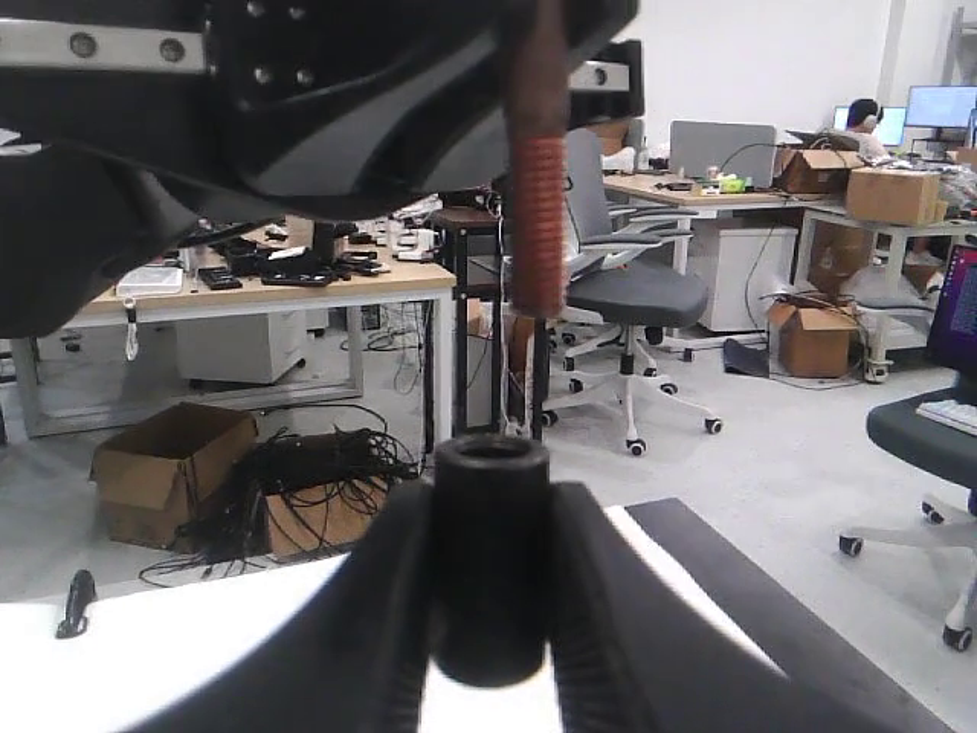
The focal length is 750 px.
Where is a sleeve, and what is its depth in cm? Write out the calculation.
Pixel: (489, 581)
Opposite edges: (484, 688), (495, 434)
Apparent size = sqrt((495 - 484)**2 + (688 - 434)**2) = 254 px
Actual size ~ 3.5 cm
Depth = focal length * actual size / apparent size = 750 * 3.5 / 254 = 10.3 cm
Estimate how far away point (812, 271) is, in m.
3.40
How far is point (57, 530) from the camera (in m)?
2.00
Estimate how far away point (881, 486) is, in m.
2.24
